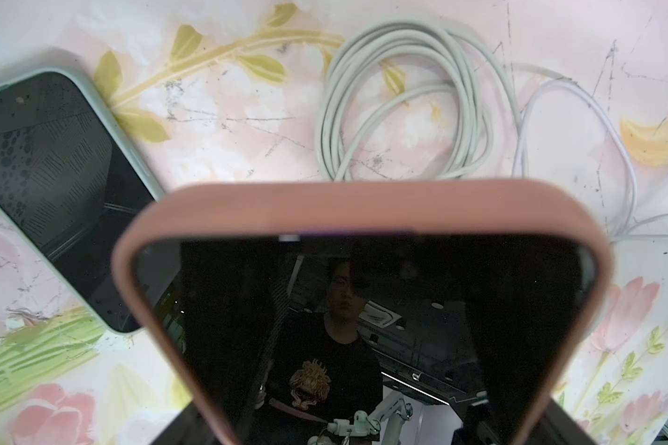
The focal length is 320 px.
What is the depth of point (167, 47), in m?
0.18
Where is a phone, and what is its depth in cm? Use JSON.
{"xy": [31, 137], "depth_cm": 16.6}
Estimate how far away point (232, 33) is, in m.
0.19
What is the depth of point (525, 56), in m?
0.24
